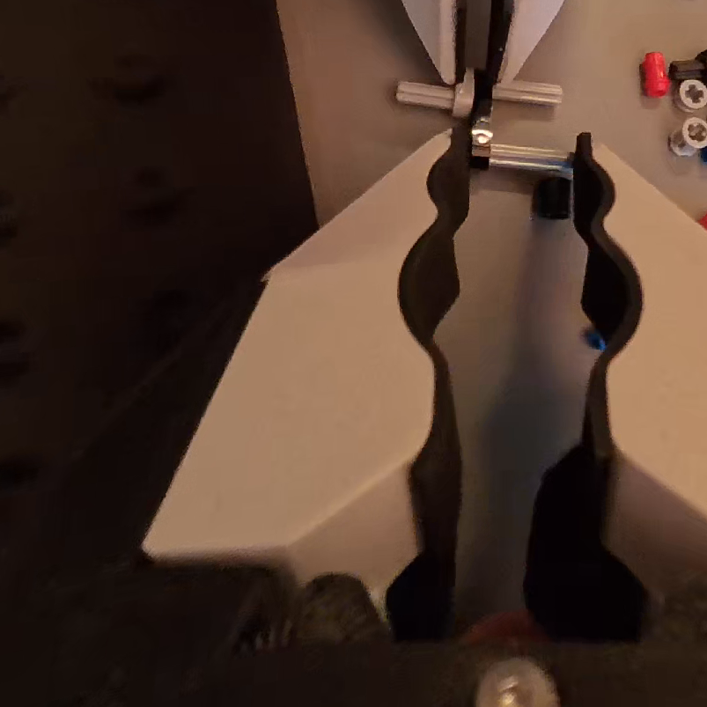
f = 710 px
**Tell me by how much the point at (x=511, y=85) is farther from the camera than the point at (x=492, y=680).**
About 8.8 centimetres

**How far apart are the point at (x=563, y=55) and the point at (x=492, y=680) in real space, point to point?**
About 13.7 centimetres

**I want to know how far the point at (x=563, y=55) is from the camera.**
About 14.9 centimetres

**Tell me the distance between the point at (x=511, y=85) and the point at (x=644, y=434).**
About 9.9 centimetres

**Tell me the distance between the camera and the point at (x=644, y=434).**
About 7.2 centimetres

